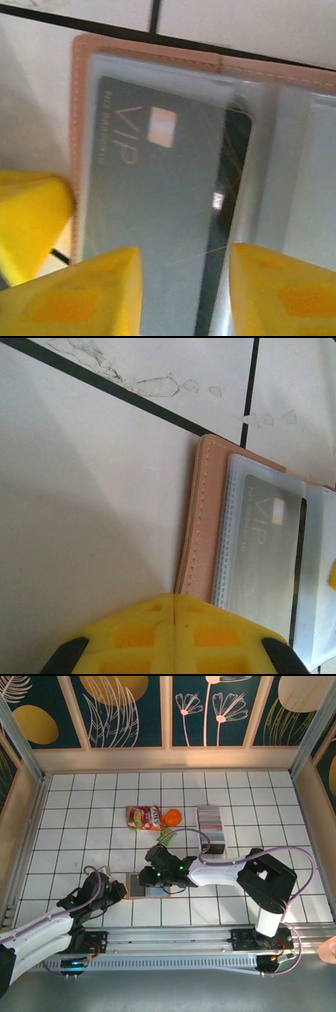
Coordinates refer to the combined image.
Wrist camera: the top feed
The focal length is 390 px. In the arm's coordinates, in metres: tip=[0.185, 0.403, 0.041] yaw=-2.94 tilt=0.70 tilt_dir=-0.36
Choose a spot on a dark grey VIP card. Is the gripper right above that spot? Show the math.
Dark grey VIP card: pixel (157, 169)
Going straight down, the gripper lands at: (222, 240)
Offset right in the image ~ -0.021 m
Offset up in the image ~ 0.018 m
Image right, in the arm's axes = (cos(yaw), sin(yaw)) = (cos(-2.94), sin(-2.94)) = (-0.980, -0.200)
Image up, in the arm's axes = (-sin(yaw), cos(yaw)) = (0.200, -0.980)
Move = offset right * image right + offset up * image up = -0.021 * (-0.980, -0.200) + 0.018 * (0.200, -0.980) = (0.024, -0.013) m
Target = tip + move = (0.185, 0.403) + (0.024, -0.013) = (0.209, 0.390) m
Distance to move = sqrt(0.024**2 + (-0.013)**2) = 0.027 m
Lined up (within 0.02 m)? 0.027 >= 0.02, so no
